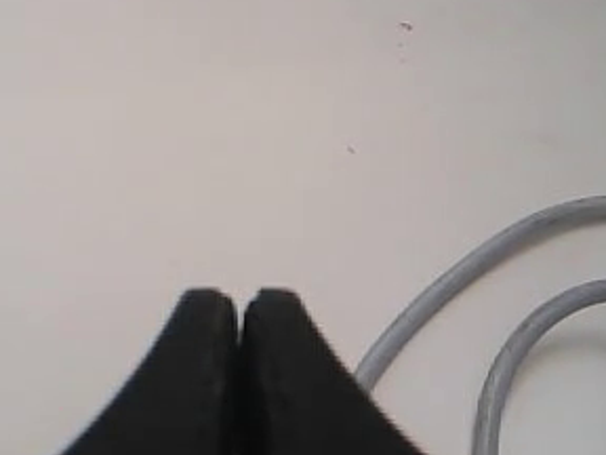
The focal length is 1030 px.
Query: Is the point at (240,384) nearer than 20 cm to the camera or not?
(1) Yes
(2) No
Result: (1)
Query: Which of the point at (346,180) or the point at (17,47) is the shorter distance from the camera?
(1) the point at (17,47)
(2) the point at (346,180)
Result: (2)
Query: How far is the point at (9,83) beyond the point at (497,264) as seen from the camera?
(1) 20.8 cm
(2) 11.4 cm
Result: (2)
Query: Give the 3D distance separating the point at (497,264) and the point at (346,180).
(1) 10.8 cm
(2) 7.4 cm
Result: (2)
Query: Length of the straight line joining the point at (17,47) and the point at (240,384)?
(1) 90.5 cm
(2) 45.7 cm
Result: (2)
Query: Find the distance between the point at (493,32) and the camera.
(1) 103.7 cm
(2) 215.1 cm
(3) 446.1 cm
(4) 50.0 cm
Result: (4)
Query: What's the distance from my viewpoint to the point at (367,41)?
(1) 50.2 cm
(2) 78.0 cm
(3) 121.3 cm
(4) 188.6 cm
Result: (1)
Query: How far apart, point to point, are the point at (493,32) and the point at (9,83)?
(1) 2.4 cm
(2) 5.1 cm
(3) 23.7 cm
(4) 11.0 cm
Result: (3)
